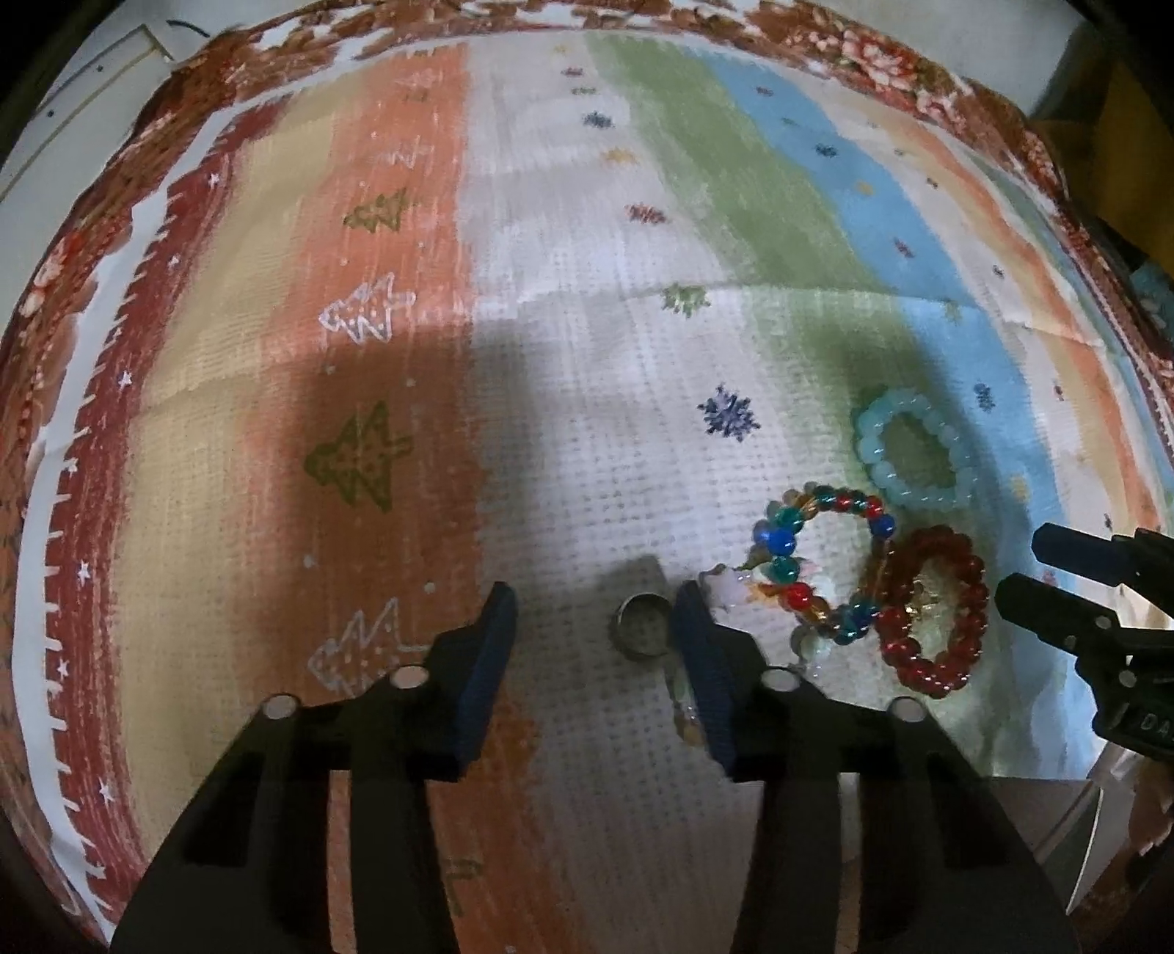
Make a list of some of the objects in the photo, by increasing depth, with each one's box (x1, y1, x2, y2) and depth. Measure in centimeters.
- silver ring: [609, 592, 672, 662], 13.1 cm
- multicolored bead bracelet: [754, 485, 895, 645], 13.2 cm
- red bead bracelet: [875, 525, 989, 699], 13.4 cm
- light blue bead bracelet: [856, 389, 977, 510], 16.6 cm

